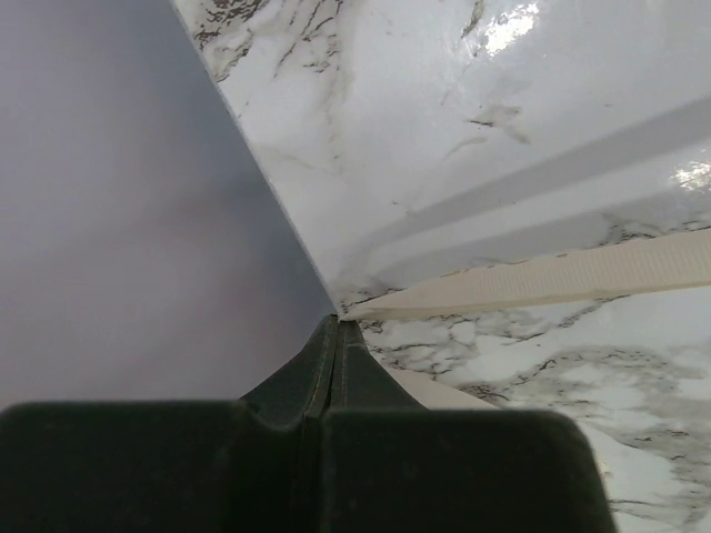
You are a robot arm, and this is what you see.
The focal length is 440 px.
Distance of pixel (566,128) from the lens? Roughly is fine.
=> about 5 in
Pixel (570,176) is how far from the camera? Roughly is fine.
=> about 5 in
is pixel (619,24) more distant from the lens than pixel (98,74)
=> no
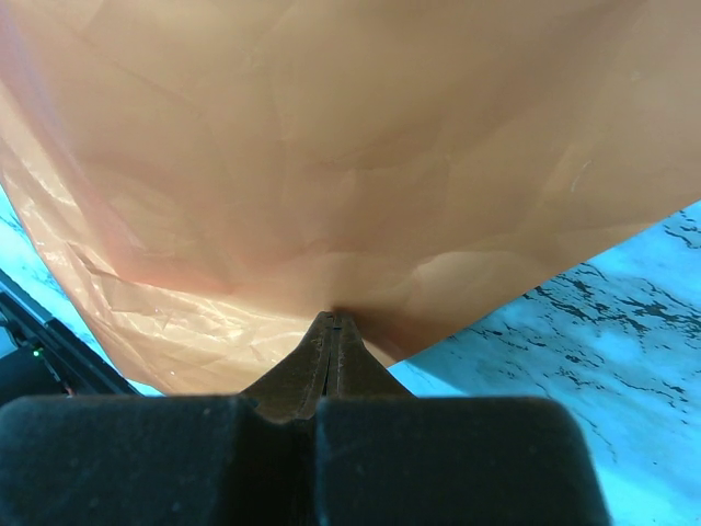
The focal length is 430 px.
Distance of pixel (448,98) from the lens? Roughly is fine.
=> about 4 in
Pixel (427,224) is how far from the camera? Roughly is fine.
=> about 4 in
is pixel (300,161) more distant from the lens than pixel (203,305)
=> no
